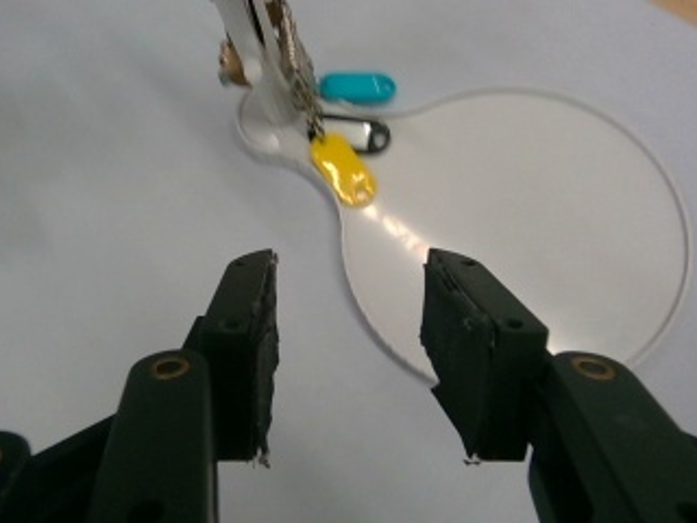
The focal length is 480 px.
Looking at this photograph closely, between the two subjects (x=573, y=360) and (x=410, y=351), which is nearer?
(x=573, y=360)

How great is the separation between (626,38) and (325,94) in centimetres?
17.6

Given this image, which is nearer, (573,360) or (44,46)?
(573,360)

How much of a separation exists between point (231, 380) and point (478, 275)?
51mm

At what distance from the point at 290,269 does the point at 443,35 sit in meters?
0.174

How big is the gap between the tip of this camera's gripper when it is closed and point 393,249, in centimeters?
15.0

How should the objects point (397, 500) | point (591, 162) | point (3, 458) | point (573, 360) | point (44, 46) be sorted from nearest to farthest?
point (3, 458), point (573, 360), point (397, 500), point (591, 162), point (44, 46)

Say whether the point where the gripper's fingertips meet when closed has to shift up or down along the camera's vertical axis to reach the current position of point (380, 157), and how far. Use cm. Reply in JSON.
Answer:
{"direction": "up", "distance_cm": 6.6}

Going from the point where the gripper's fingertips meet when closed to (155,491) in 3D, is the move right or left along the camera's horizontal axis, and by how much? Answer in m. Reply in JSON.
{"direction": "left", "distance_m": 0.020}

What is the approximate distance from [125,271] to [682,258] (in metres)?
0.304

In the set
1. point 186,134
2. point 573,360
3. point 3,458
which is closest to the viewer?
point 3,458

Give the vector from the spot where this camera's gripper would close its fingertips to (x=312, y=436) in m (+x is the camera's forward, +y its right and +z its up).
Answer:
(0.132, -0.019, -0.084)

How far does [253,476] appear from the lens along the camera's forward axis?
242 millimetres

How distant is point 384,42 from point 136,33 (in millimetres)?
178

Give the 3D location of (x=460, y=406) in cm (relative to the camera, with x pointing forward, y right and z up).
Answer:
(8.8, 2.0, -2.6)

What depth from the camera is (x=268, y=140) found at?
285mm

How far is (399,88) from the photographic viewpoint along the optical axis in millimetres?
292

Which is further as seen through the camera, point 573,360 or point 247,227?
point 247,227

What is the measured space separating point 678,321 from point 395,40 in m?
0.222

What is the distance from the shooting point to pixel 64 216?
294 mm

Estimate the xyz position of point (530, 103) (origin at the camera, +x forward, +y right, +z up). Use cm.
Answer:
(27.8, 10.3, 9.0)

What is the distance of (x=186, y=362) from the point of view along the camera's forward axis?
0.235 ft

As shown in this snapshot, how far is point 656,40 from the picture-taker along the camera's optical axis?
28.2 cm

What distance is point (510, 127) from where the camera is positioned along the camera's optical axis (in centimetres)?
27.4

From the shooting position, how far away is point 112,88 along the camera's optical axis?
31.6 centimetres

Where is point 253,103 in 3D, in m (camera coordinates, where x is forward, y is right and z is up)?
(0.288, -0.059, 0.098)

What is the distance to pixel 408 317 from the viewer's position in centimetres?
24.7
